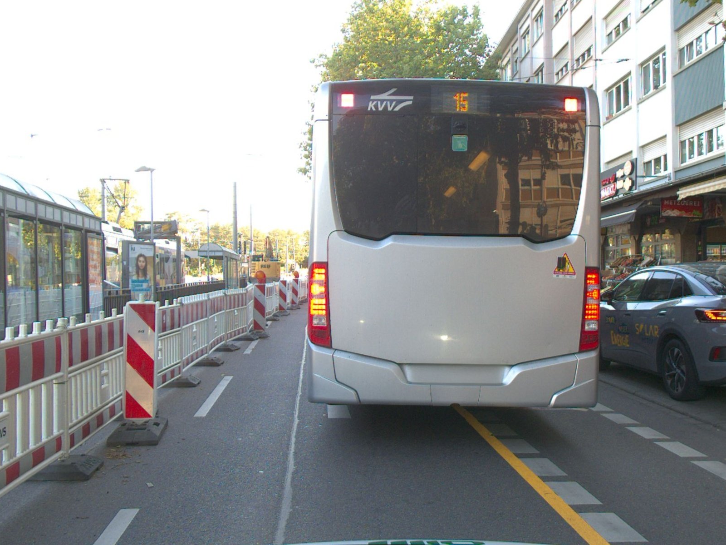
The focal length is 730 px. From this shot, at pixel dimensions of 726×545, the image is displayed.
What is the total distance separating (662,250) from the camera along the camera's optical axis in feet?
78.6

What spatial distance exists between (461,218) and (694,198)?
16418 millimetres

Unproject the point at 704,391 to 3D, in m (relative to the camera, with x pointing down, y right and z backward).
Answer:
(1.33, 4.02, -8.49)

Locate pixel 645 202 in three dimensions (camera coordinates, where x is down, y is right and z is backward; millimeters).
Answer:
(-1909, 8120, -20773)

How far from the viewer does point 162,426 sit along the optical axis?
6.86 meters

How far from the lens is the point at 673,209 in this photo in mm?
20011

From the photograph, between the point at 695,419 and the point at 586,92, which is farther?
the point at 695,419

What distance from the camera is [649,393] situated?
9282mm

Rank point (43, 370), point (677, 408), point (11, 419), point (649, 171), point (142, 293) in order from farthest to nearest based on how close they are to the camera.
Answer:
point (649, 171) → point (142, 293) → point (677, 408) → point (43, 370) → point (11, 419)

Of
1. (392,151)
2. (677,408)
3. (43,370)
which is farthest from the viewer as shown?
(677,408)

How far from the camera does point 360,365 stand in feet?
19.9

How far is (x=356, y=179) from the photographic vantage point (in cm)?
610

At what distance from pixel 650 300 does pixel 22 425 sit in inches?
311

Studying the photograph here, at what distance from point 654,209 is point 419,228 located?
66.3 ft

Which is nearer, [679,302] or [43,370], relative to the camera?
[43,370]

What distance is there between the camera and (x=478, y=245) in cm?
599

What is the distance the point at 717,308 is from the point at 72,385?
682cm

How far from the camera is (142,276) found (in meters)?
22.3

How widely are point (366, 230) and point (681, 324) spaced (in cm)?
472

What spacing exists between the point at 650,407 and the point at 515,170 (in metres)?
3.98

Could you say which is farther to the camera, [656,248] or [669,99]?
[656,248]

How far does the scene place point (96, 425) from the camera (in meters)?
6.51

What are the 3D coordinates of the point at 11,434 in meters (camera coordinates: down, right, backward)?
(0.94, -2.13, -4.53)
